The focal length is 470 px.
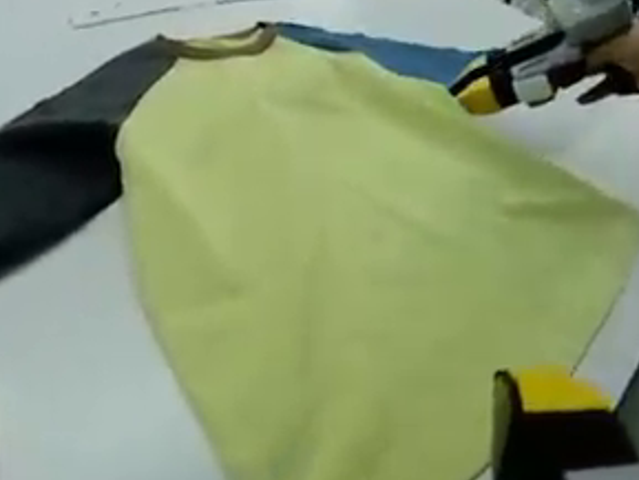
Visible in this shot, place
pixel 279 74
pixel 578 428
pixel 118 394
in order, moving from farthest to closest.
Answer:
pixel 279 74 > pixel 118 394 > pixel 578 428

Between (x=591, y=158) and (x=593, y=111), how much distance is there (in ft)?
0.42

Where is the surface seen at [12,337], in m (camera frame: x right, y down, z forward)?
(-0.148, 0.053, 0.191)

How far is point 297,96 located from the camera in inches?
14.75

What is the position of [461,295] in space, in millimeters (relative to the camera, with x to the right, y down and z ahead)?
(82, 33, 262)

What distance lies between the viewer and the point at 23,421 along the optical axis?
16.6 cm

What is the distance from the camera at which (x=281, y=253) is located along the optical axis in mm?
260

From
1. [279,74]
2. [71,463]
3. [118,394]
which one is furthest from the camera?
[279,74]

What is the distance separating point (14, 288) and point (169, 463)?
12.6cm

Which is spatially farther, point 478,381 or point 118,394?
point 478,381

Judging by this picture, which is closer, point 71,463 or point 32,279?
point 71,463

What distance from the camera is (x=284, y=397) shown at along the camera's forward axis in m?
0.20

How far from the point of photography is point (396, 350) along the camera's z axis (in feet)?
0.76

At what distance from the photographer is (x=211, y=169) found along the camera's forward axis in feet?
0.96

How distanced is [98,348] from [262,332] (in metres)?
0.08

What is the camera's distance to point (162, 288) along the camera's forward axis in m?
0.23

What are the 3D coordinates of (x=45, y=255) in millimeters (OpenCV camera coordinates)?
(-151, 12, 229)

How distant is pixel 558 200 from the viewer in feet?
1.12

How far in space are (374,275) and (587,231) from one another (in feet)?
0.62

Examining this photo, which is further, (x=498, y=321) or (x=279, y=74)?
(x=279, y=74)

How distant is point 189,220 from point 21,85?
0.786 ft

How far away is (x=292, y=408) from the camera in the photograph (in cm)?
20.1
